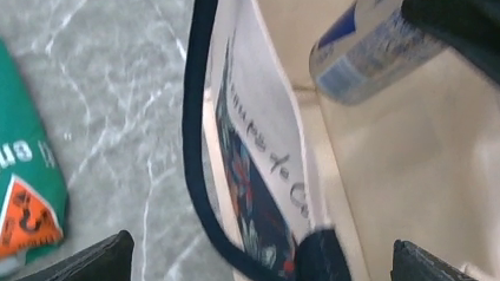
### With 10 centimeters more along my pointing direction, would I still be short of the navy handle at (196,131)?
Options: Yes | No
Yes

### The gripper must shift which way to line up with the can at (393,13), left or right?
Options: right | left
right

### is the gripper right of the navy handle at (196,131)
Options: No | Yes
Yes

